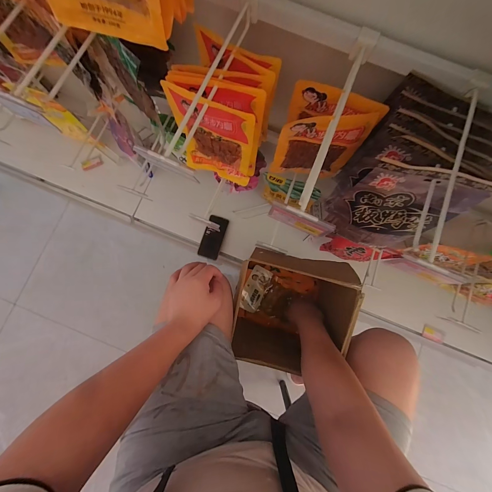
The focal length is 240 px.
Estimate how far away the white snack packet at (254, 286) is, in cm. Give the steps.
Endpoints: (266, 269), (244, 309)
True size ≈ 15.7 cm
Size in the image = √((266 − 244)² + (309 − 269)²) = 46 px
Distance from the camera = focal length × true size / size in the image = 240 × 15.7 / 46 = 81.9 cm
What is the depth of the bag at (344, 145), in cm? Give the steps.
Endpoints: (269, 170), (380, 114)
True size ≈ 23.1 cm
Size in the image = √((380 − 269)² + (170 − 114)²) = 124 px
Distance from the camera = focal length × true size / size in the image = 240 × 23.1 / 124 = 44.7 cm
